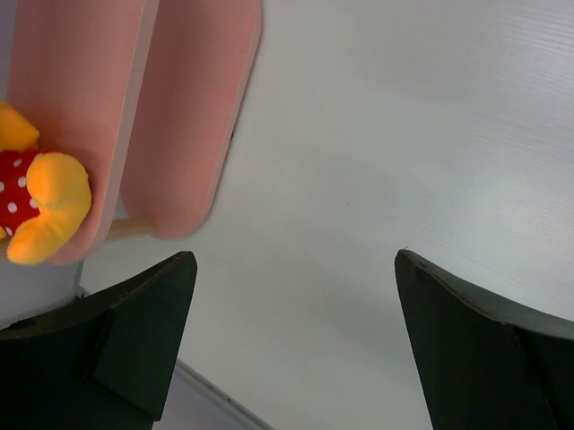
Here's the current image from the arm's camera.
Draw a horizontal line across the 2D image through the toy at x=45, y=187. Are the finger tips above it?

no

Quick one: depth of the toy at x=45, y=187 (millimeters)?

287

